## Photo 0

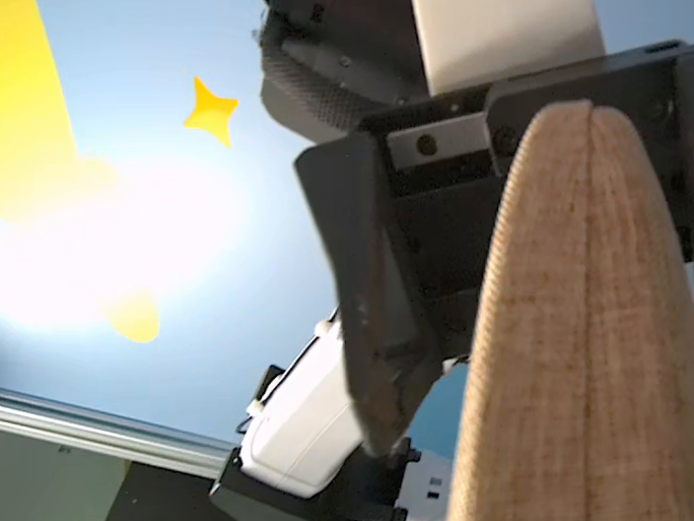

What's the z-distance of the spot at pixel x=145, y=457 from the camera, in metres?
The spot at pixel x=145, y=457 sits about 0.951 metres away.
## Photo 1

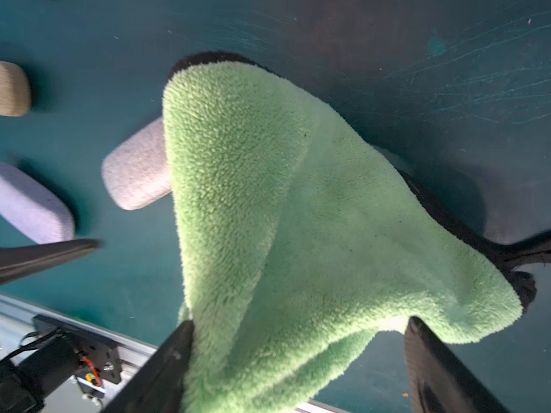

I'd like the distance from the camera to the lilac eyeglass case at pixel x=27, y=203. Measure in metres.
The camera is 0.420 metres from the lilac eyeglass case at pixel x=27, y=203.
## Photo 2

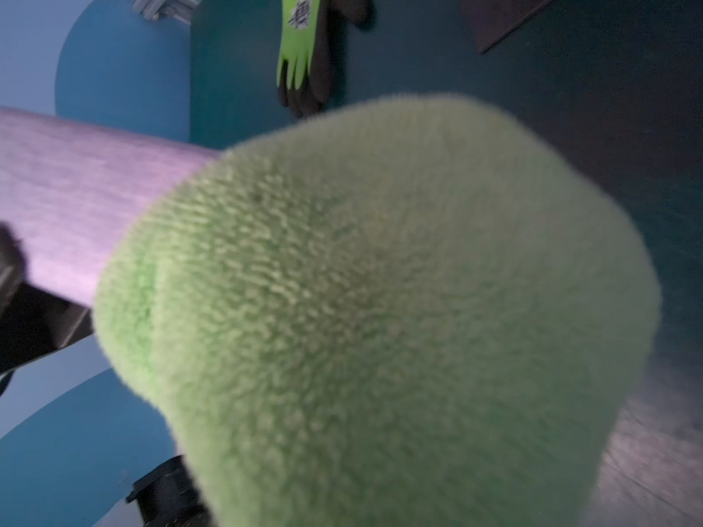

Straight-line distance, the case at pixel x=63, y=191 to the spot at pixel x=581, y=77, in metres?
roughly 0.292 metres
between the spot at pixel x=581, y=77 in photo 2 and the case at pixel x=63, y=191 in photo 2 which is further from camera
Probably the spot at pixel x=581, y=77 in photo 2.
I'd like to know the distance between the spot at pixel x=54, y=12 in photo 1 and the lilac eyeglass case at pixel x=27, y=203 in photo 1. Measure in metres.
My estimate is 0.235 metres.
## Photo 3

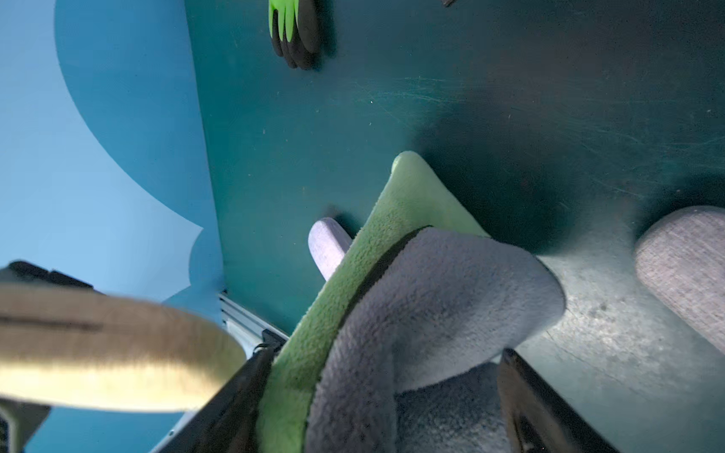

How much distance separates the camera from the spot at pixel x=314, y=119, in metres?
0.395 metres, roughly.
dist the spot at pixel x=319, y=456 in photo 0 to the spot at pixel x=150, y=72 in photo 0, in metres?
I'd say 0.501 metres.
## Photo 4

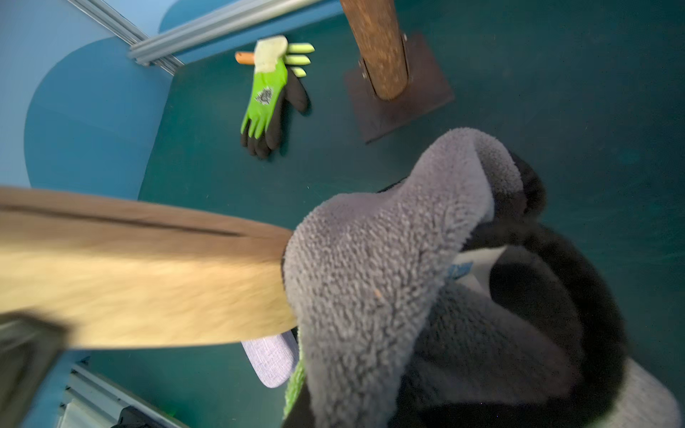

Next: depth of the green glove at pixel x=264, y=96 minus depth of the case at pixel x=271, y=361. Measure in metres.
by 0.166 metres
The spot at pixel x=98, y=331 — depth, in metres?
Approximately 0.083 metres.
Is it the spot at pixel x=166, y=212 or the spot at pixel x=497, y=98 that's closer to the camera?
Closer: the spot at pixel x=166, y=212
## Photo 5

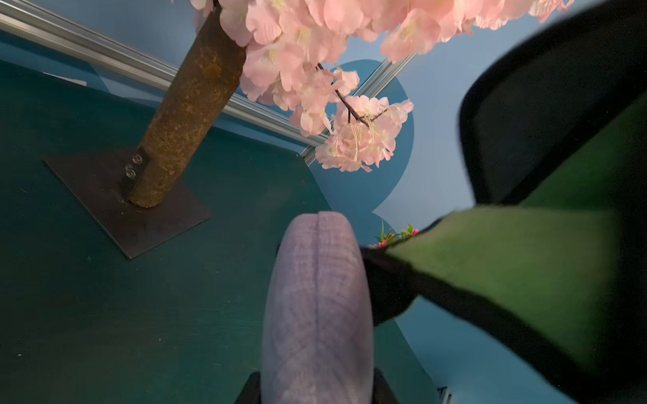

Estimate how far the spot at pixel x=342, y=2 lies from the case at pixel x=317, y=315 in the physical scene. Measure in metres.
approx 0.178 metres
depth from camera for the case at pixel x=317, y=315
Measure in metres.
That's 0.072 metres.
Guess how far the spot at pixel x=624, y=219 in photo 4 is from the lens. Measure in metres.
0.247 metres.
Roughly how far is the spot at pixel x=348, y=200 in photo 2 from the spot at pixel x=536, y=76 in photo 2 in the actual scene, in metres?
Around 0.252 metres, point to point.
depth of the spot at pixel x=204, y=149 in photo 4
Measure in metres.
About 0.561 metres.
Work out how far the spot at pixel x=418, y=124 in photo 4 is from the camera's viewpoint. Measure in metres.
I'd estimate 0.362 metres.
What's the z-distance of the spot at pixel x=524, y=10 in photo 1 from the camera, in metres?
About 0.161 metres.
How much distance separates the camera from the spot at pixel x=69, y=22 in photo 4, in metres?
Roughly 0.547 metres.
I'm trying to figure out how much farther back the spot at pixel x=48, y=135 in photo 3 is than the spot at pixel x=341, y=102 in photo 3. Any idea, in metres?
The spot at pixel x=48, y=135 in photo 3 sits 0.184 metres further back.
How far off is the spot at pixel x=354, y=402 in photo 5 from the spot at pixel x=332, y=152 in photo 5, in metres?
It comes to 0.291 metres.
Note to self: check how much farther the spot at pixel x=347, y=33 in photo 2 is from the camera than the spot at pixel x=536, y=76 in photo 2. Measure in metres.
Close to 0.115 metres.
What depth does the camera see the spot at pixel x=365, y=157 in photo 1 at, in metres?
About 0.160 metres from the camera.
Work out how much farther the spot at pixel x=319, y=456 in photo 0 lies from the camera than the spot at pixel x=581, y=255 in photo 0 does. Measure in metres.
The gap is 0.336 metres.
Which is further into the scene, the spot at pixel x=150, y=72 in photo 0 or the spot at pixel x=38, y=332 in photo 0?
The spot at pixel x=38, y=332 in photo 0 is further.
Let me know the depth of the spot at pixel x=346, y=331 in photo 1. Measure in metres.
0.110 metres, roughly.
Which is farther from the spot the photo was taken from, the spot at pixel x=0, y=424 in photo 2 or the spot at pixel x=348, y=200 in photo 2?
The spot at pixel x=0, y=424 in photo 2 is more distant.
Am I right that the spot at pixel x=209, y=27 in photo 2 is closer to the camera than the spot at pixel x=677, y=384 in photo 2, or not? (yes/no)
No
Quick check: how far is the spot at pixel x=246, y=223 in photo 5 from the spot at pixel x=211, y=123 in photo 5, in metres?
Roughly 0.201 metres in a straight line.
